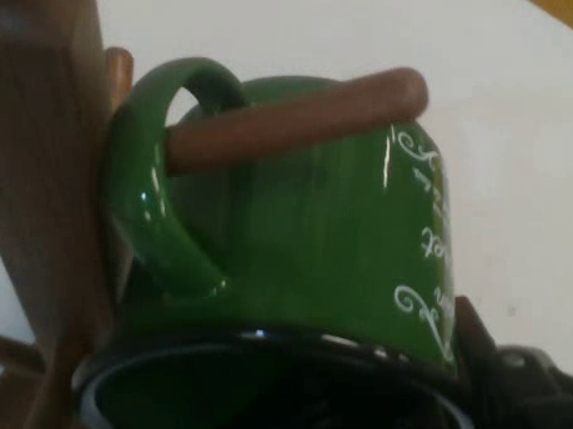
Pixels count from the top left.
Q: Please tell me the depth of the surface at (259, 26) as seen from the camera. A rough figure will do.
A: roughly 53 centimetres
Q: Ranking the surface at (199, 16) and the surface at (551, 265) by distance from the camera, which comes out farther?
A: the surface at (199, 16)
Q: the depth at the surface at (458, 95)? A rough figure will do.
A: roughly 51 centimetres
Q: Checking: how far is the surface at (199, 16) from the surface at (458, 95)? A rough figure will do.
A: roughly 19 centimetres
Q: Tell me the distance from the viewpoint to the surface at (538, 195). A rough figure will do.
A: roughly 48 centimetres
Q: From this vantage point, how far off is the surface at (165, 19)? A rough figure will do.
A: roughly 53 centimetres
Q: How far is it from the surface at (144, 49) over to the surface at (259, 26)? A rough figure will do.
A: roughly 8 centimetres
Q: Estimate how far from the lens the surface at (144, 49) is. A rough figure will do.
A: roughly 51 centimetres
